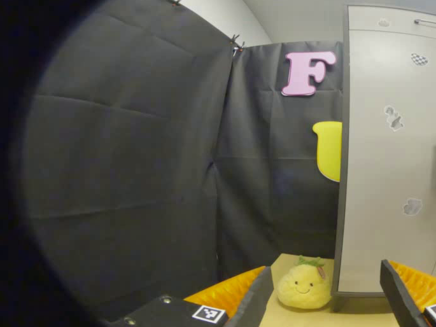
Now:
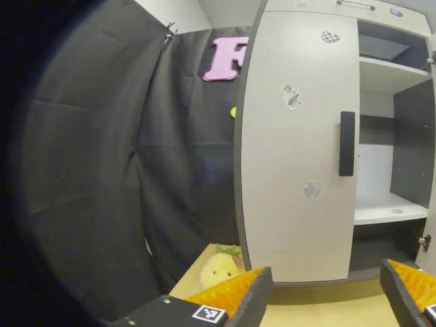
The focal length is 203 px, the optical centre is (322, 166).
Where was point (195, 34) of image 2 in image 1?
[264, 48]
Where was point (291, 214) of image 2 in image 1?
[390, 229]
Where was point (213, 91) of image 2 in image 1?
[293, 106]
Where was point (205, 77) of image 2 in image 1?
[284, 92]
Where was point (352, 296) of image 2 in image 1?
hidden
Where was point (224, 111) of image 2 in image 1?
[306, 127]
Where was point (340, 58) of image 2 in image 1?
[432, 81]
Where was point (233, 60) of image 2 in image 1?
[310, 76]
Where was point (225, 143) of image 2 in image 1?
[308, 158]
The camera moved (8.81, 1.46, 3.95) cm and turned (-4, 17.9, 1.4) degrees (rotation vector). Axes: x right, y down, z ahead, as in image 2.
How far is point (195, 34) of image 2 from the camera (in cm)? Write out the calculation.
Match in image 1: (264, 48)
Lens distortion: too large to triangulate
Estimated depth ≈ 80.7 cm
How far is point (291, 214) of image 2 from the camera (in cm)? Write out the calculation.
Match in image 1: (390, 229)
Lens distortion: too large to triangulate
Estimated depth ≈ 45.0 cm
